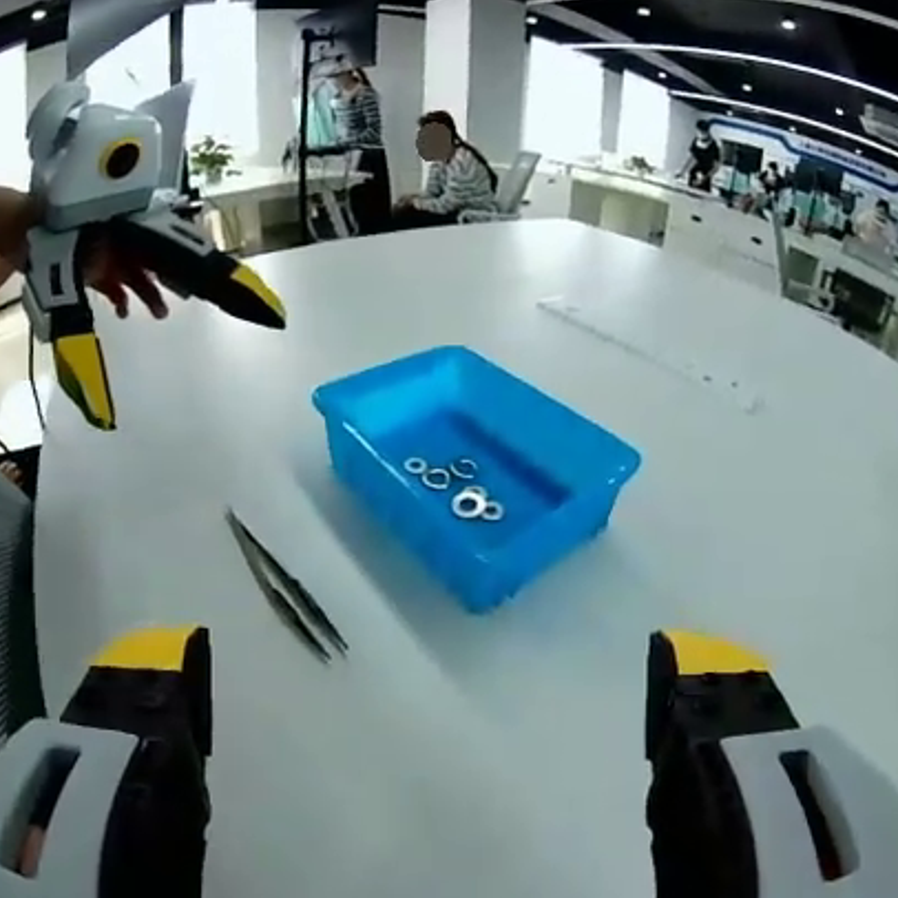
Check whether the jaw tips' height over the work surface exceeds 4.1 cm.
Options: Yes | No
Yes
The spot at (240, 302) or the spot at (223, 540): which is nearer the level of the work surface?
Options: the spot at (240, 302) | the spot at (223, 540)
the spot at (223, 540)
